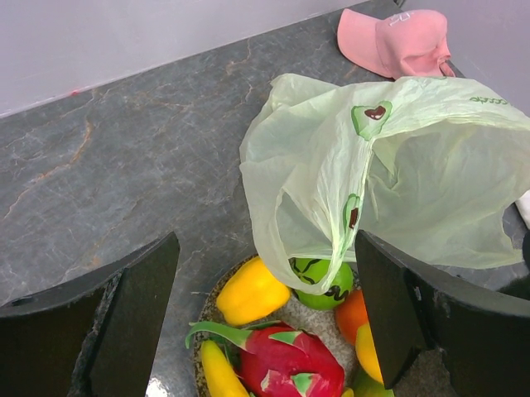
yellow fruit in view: 1.
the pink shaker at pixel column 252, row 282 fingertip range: No pink shaker in view.
